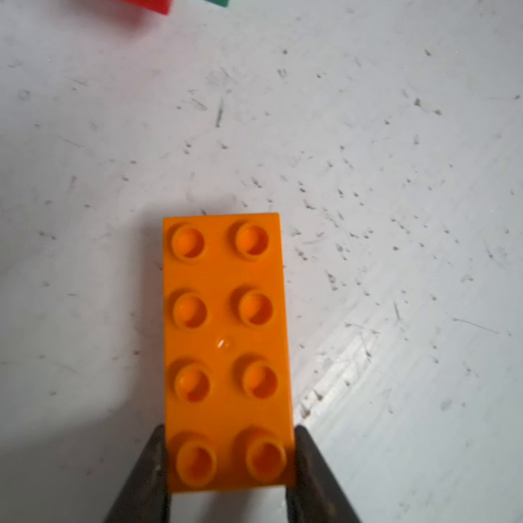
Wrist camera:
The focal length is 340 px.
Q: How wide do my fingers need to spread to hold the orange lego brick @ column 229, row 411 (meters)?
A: Around 0.031 metres.
